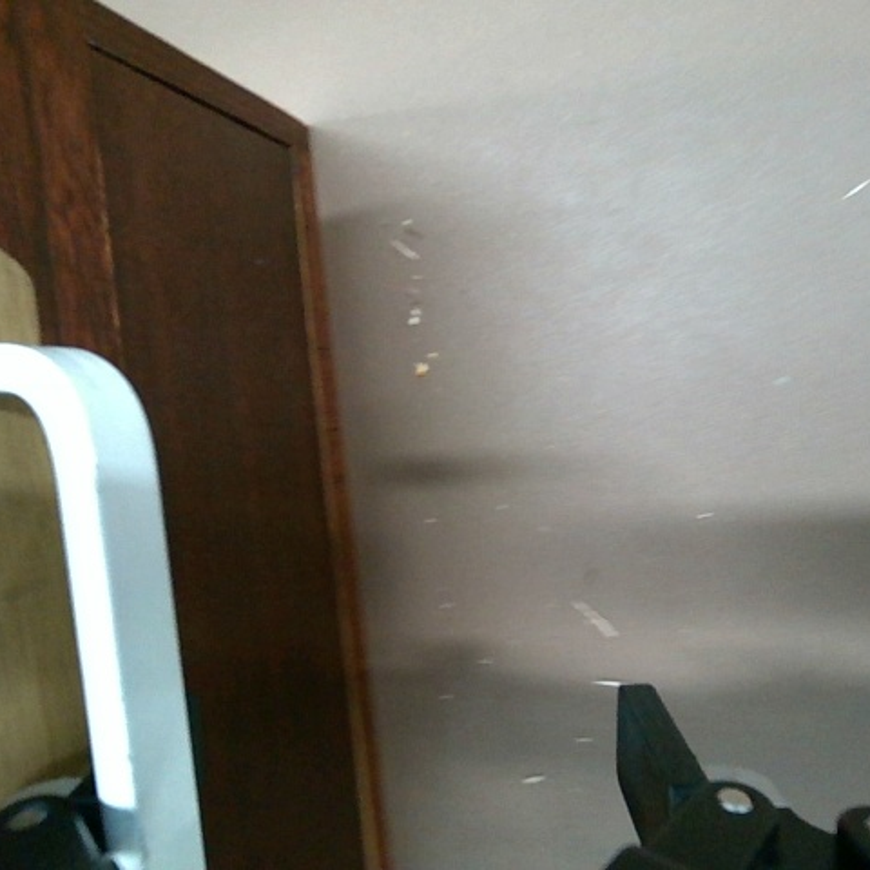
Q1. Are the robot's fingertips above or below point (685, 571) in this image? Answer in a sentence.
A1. In the image, the robot's fingertips are below point (685, 571).

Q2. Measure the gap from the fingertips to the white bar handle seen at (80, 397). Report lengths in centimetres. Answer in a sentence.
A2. Distance from the claw tips to the white bar handle seen at (80, 397) is estimated at 10.2 centimetres.

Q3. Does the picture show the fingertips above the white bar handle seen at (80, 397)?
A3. No.

